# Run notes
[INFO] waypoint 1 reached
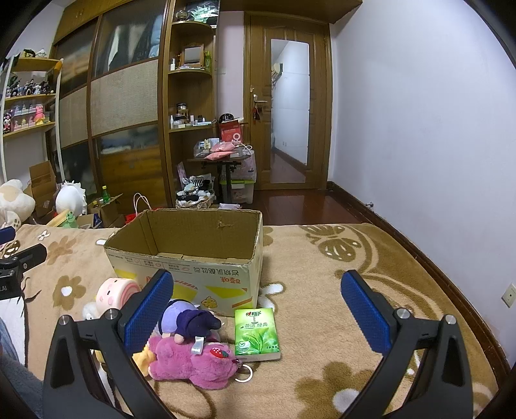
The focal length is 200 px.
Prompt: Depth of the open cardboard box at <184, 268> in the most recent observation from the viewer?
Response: 230 mm

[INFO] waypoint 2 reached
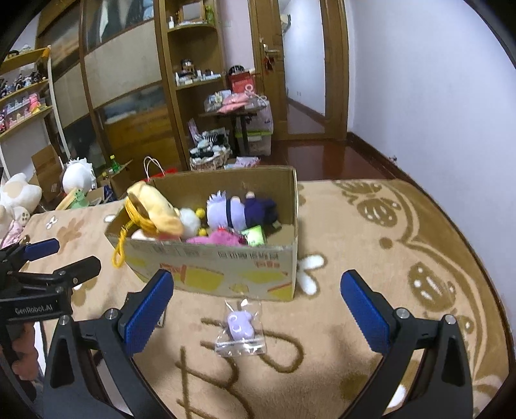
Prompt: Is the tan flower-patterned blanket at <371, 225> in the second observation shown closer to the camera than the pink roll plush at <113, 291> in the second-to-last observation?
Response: No

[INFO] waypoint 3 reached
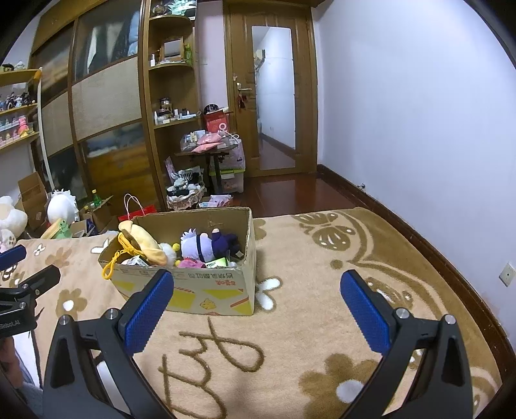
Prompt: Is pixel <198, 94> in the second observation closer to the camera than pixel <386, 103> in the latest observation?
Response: No

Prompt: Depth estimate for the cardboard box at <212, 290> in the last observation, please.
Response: 241 mm

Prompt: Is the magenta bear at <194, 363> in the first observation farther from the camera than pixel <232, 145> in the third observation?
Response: No

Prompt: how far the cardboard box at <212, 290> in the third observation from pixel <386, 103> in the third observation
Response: 1437 mm

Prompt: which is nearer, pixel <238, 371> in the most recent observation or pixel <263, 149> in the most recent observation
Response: Pixel <238, 371> in the most recent observation

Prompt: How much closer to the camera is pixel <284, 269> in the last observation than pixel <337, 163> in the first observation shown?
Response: 1609 mm

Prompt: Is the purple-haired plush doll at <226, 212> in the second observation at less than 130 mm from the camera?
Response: No

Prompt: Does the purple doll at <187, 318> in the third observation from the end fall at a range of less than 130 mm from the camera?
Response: No

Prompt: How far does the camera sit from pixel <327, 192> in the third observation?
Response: 1766 mm

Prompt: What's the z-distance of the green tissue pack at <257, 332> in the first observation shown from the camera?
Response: 213 mm

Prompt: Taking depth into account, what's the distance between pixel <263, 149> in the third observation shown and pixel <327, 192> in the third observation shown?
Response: 791 mm

